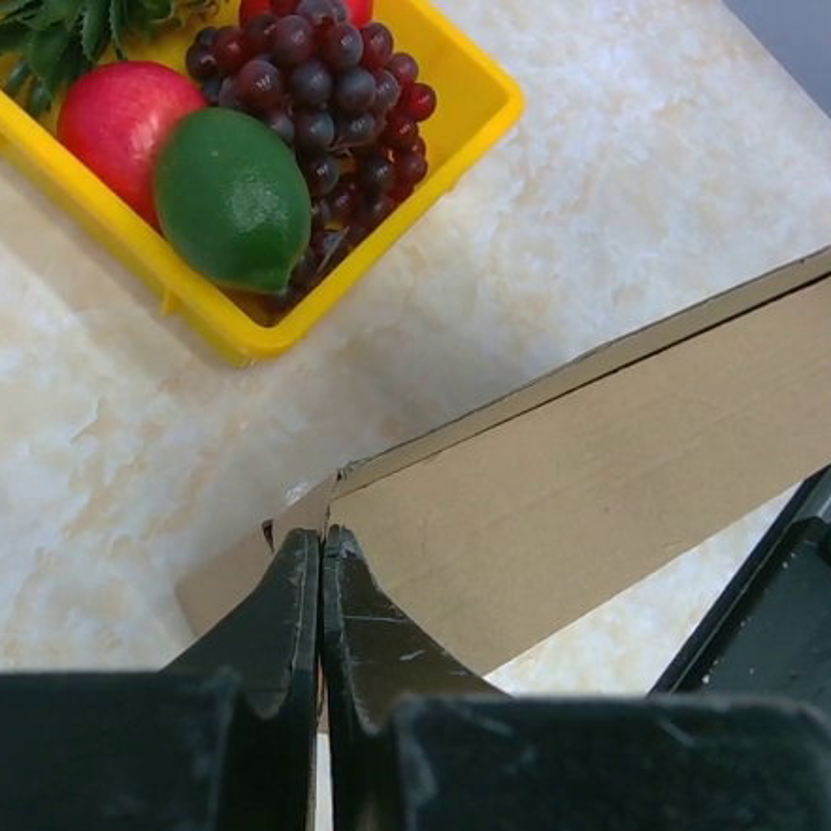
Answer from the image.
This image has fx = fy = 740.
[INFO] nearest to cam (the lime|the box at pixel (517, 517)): The box.
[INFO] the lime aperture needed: 0.070 m.
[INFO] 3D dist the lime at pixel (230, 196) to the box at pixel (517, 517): 0.180 m.
